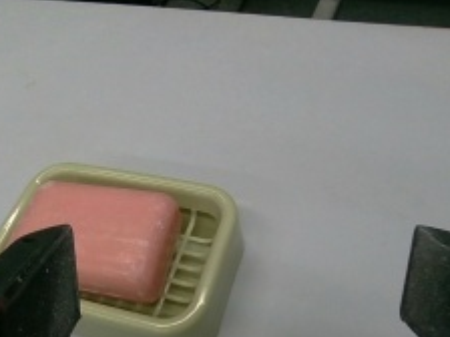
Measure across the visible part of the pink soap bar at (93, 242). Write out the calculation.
True span ≈ 5.2 cm
Edges: (84, 289), (104, 187)
Span in the image = √((104 − 84)² + (289 − 187)²) = 104 px
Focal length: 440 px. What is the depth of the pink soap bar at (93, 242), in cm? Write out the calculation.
Distance from the camera = focal length × true span ÷ span in the image = 440 × 5.2 ÷ 104 = 22.0 cm
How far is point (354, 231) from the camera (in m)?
0.238
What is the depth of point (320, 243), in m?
0.237
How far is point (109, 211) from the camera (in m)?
0.210
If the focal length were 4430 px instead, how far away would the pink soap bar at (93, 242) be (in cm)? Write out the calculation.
Distance from the camera = focal length × true span ÷ span in the image = 4430 × 5.2 ÷ 104 = 221.5 cm
